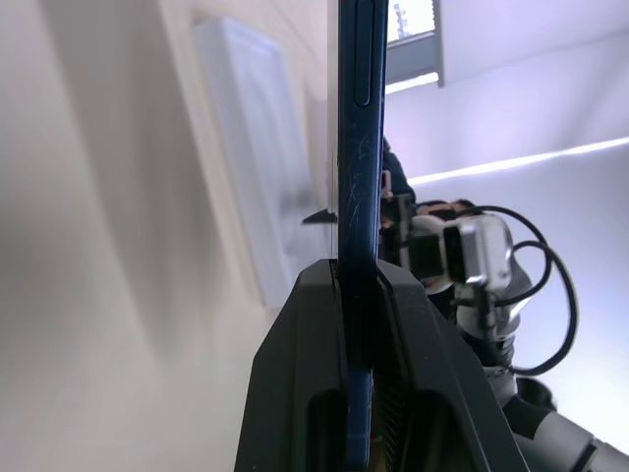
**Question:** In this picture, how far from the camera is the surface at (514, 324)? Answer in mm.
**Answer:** I'd say 352 mm.

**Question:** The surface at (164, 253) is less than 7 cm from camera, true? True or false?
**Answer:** False

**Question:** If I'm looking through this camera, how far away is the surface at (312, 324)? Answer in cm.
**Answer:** 6.9 cm from the camera.

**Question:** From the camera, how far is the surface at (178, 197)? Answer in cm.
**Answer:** I'd say 16.4 cm.

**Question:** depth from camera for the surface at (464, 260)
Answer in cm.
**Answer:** Approximately 26.8 cm.

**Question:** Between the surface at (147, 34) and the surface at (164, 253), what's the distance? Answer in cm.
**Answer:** Approximately 9.3 cm.

